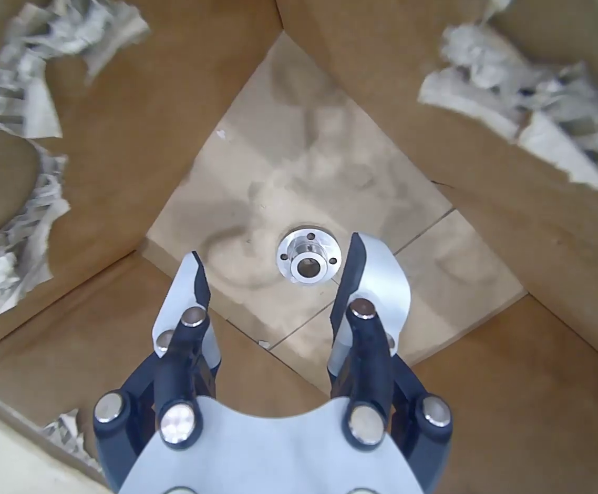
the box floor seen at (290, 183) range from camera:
21 cm
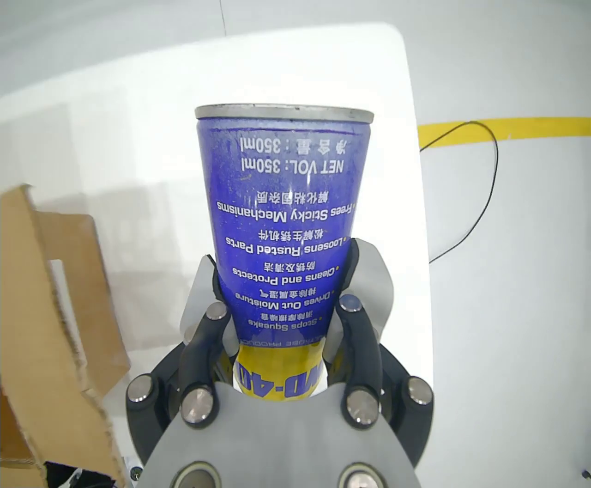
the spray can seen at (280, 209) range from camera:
7 cm
